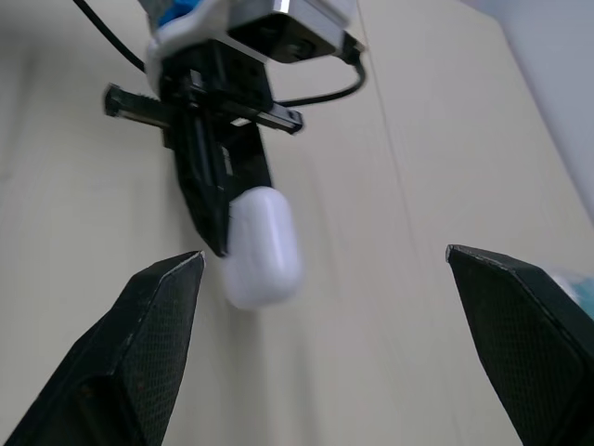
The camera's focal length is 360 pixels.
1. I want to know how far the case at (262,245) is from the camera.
Around 15.8 centimeters
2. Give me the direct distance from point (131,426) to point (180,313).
Around 2.6 centimeters
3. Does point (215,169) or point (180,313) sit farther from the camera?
Point (215,169)
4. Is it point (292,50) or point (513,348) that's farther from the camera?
Point (292,50)
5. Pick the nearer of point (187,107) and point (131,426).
Point (131,426)
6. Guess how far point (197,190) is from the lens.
Around 17.3 centimeters
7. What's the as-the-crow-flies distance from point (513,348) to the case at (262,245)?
Around 10.5 centimeters
